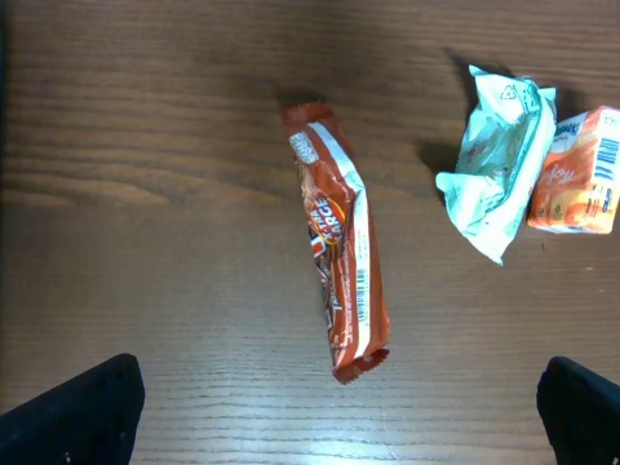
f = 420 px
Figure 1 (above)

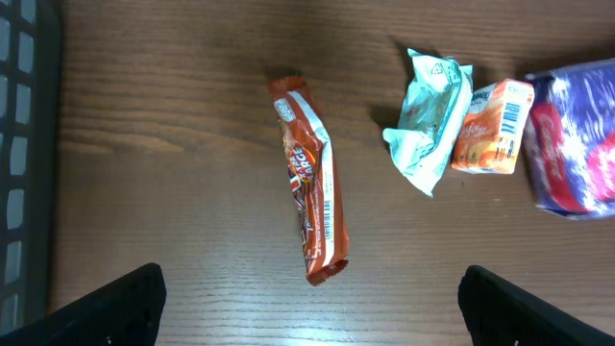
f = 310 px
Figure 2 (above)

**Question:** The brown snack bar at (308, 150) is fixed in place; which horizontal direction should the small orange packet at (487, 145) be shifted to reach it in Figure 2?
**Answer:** left

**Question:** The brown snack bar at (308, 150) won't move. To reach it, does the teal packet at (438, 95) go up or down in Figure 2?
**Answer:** down

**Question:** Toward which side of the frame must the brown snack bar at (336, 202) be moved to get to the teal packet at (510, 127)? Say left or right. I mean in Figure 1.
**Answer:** right

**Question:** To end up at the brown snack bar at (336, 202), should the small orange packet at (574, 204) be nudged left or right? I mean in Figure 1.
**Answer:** left

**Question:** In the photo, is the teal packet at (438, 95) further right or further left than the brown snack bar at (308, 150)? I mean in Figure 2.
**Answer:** right

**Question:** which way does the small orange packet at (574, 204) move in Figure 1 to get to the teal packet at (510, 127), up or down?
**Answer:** up

